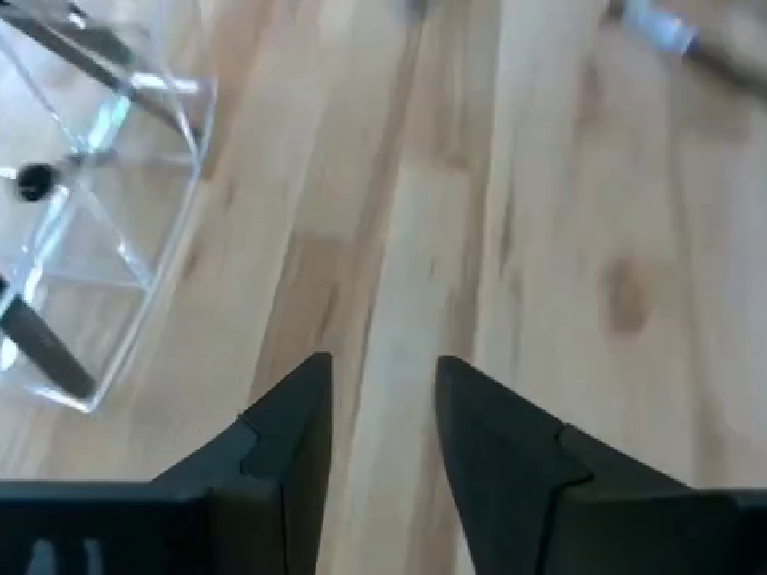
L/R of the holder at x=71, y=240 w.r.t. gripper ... left
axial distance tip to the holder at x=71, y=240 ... 13.4 cm
